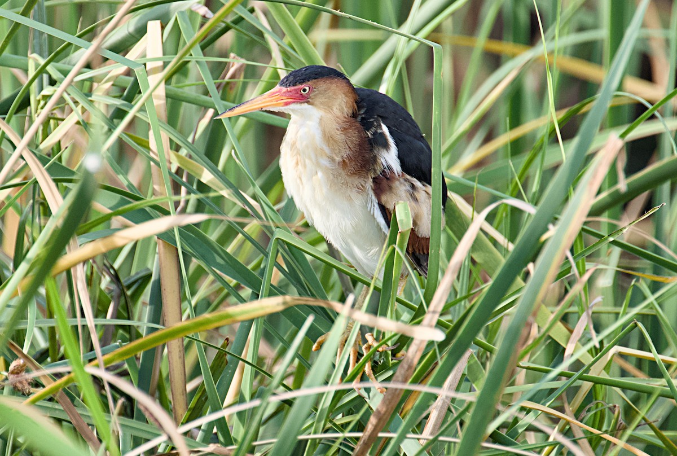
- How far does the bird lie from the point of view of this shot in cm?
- 51.7 cm
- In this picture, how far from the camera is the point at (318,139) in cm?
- 51.6 cm
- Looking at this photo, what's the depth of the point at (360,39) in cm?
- 61.4 cm
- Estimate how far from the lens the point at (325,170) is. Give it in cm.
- 51.6 cm
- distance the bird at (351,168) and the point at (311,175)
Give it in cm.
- 2.1 cm
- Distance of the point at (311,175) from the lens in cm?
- 51.8 cm
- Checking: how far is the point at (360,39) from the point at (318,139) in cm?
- 12.4 cm
